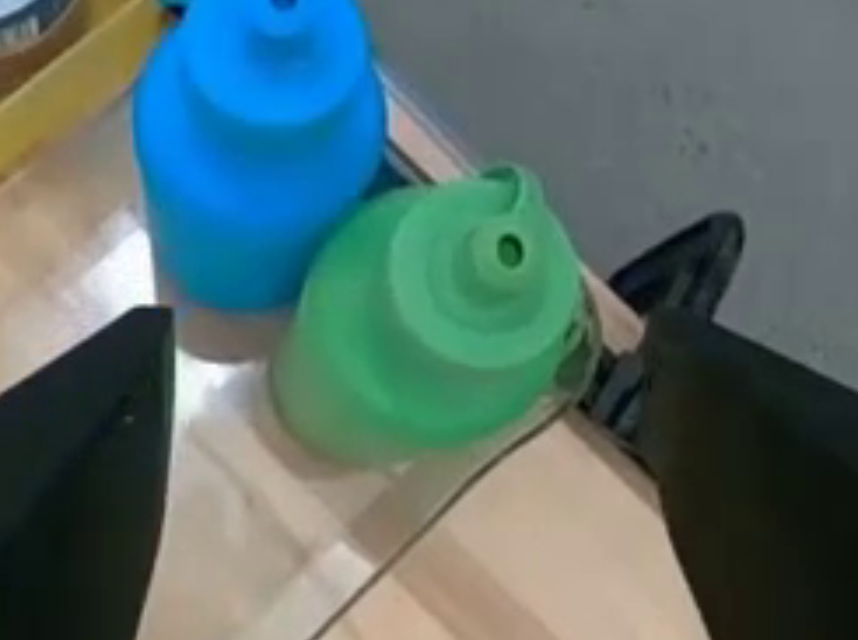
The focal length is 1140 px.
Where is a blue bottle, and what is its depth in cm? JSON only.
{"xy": [250, 155], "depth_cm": 30.2}
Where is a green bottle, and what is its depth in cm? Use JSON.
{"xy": [414, 337], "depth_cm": 26.8}
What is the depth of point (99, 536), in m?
0.080
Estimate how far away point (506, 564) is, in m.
0.425
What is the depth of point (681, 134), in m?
1.421
